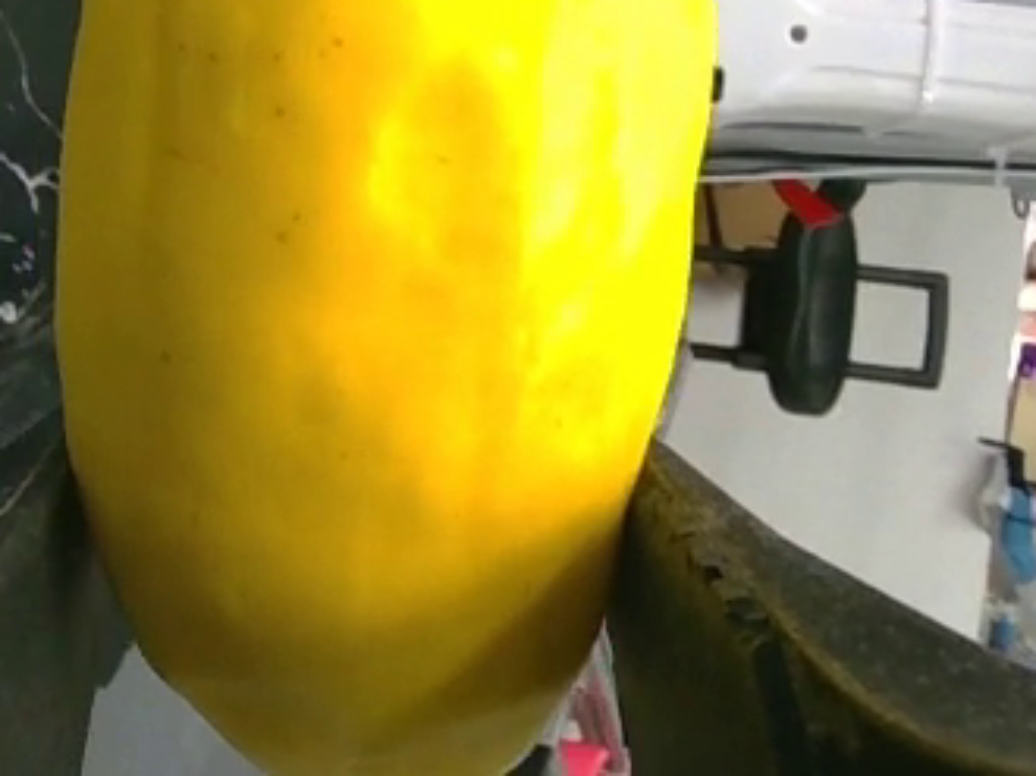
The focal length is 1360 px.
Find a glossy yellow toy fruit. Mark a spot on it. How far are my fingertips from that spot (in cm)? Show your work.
Where the fingertips would meet: pixel (350, 414), depth: about 14.9 cm
Glossy yellow toy fruit: pixel (387, 86), depth: about 9.8 cm
Ahead = object depth - fingertip depth = 9.8 - 14.9 = -5.1 cm
Right of the fingertips: about 0.3 cm
Down from the fingertips: about -3.0 cm
Straight-line distance = sqrt(ahead^2 + right^2 + down^2) = sqrt((-5.1)^2 + 0.3^2 + (-3.0)^2) = 5.9 cm
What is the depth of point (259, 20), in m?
0.10
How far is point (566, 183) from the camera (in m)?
0.10
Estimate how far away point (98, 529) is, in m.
0.12
